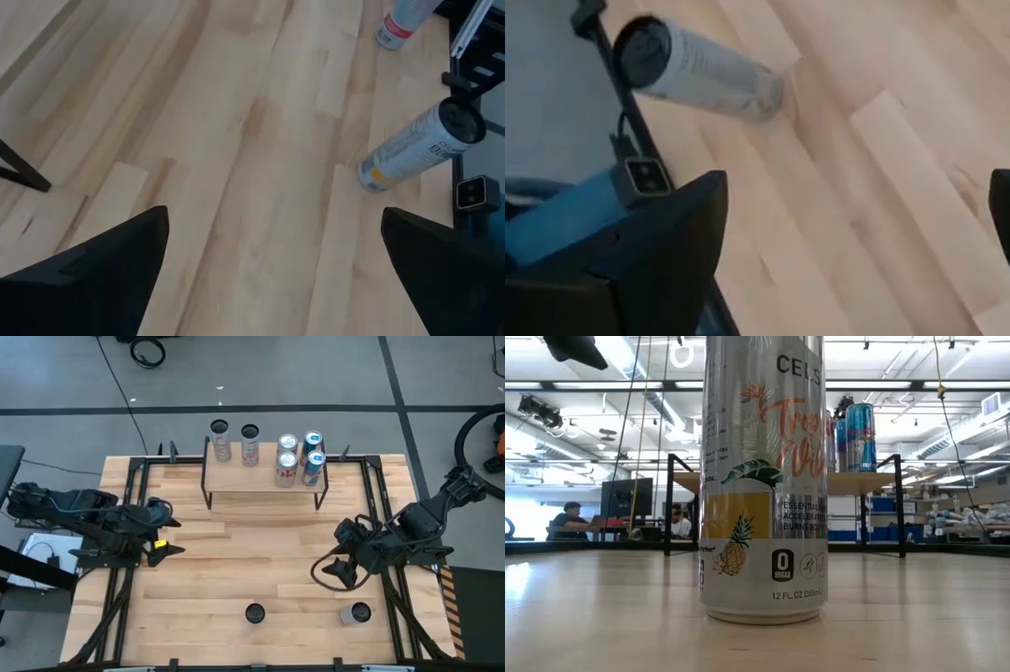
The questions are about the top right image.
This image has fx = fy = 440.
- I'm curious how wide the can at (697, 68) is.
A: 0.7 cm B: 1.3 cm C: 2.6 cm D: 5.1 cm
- D
